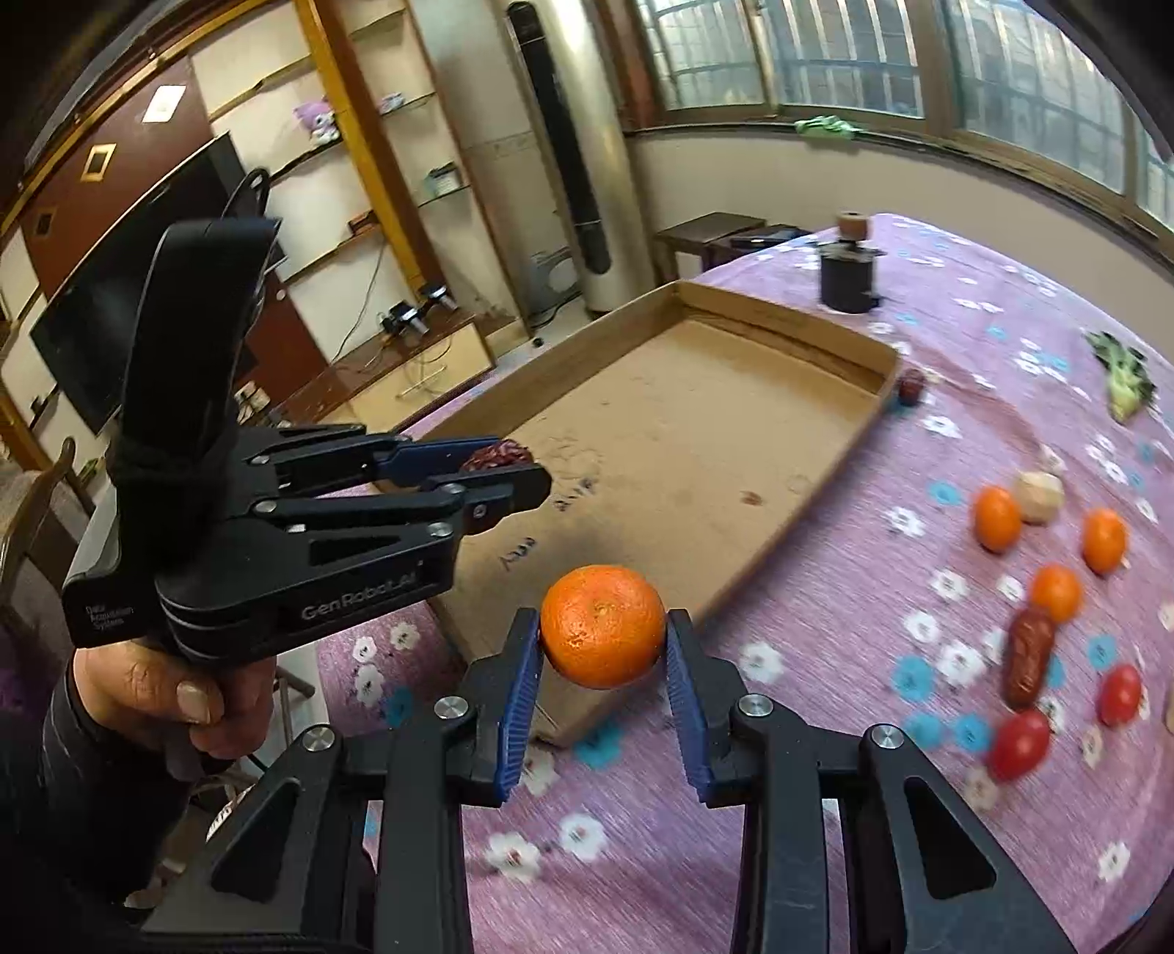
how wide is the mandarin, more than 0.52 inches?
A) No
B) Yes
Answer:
B) Yes
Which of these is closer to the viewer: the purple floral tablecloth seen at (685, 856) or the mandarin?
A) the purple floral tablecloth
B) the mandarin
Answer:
B) the mandarin
